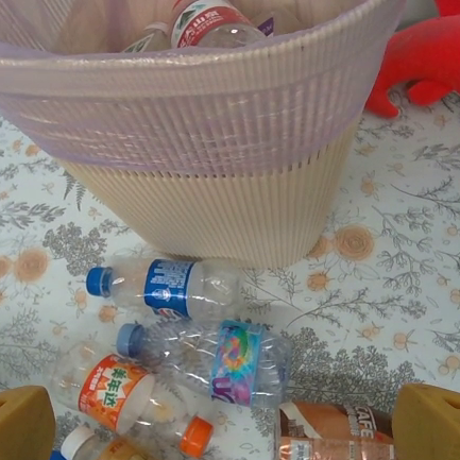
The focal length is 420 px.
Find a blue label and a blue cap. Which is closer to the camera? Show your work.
Blue label: at (235, 363), depth ≈ 35.2 cm
Blue cap: at (98, 280), depth ≈ 42.0 cm
Compare the depths: 35.2 < 42.0
Closer to the camera: blue label
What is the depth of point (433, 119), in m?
0.464
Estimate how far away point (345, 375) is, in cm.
38.4
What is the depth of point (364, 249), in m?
0.424
